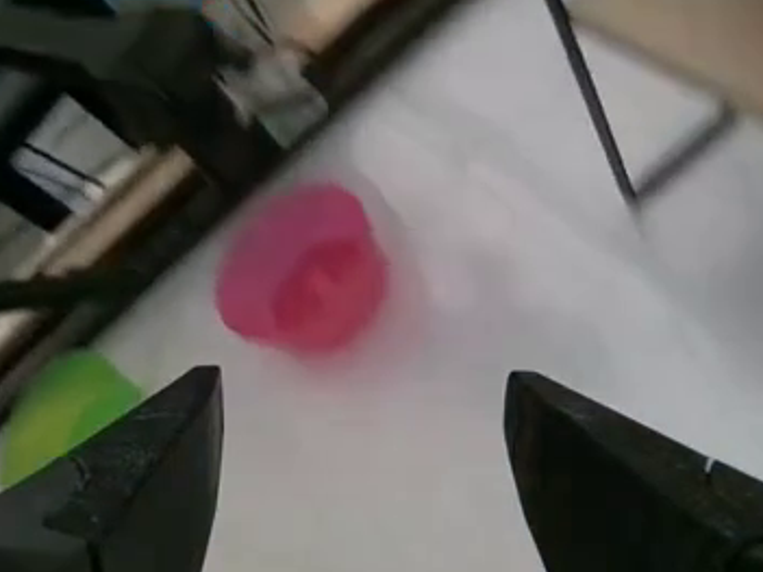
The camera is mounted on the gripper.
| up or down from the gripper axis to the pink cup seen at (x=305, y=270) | down |
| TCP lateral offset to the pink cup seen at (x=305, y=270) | left: 0.9 cm |
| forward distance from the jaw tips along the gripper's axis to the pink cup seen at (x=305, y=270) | 38.4 cm |
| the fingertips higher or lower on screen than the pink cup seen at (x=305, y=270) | lower |
